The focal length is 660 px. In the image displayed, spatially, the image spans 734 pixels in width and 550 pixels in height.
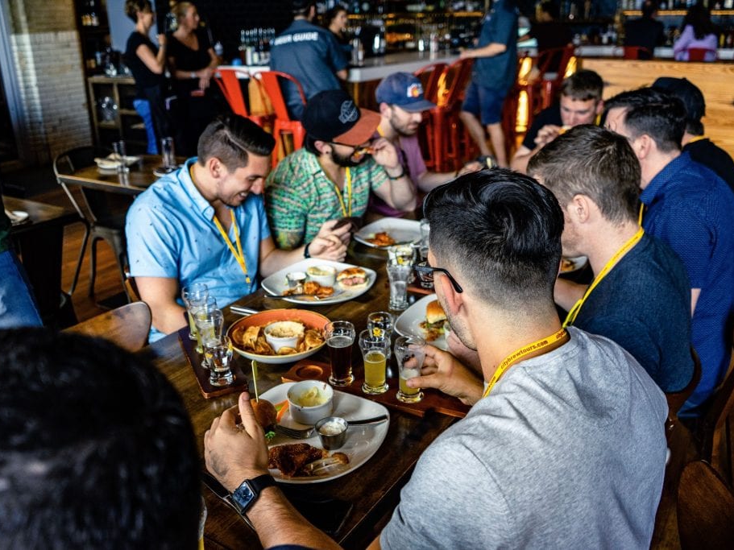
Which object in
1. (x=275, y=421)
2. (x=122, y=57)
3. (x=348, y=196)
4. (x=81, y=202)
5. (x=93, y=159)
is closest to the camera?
(x=275, y=421)

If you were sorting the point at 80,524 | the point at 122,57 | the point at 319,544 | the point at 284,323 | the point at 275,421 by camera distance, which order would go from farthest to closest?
the point at 122,57 → the point at 284,323 → the point at 275,421 → the point at 319,544 → the point at 80,524

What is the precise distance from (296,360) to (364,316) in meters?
0.38

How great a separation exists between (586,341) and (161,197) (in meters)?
1.85

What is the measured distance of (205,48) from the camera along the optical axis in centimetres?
715

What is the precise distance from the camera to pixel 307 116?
3.19 m

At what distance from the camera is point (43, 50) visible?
790 cm

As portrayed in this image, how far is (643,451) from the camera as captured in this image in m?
1.25

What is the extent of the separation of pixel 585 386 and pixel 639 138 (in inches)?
76.7

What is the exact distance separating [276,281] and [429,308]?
68 centimetres

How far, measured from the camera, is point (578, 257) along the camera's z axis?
2885 millimetres

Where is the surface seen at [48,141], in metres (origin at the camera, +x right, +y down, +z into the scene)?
(-4.01, -1.69, 8.21)

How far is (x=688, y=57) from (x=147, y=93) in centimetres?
508

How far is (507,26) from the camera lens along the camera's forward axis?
6.52 metres

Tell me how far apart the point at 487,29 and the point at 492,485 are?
630 centimetres

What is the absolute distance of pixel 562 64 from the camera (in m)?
7.72

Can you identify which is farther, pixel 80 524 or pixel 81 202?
pixel 81 202

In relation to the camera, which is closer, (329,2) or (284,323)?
(284,323)

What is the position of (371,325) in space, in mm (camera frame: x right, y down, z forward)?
(15, 159, 2059)

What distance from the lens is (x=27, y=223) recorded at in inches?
137

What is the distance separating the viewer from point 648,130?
2.82 metres

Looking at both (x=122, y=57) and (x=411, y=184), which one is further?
(x=122, y=57)

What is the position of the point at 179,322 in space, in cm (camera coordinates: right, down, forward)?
(-71, 18, 246)
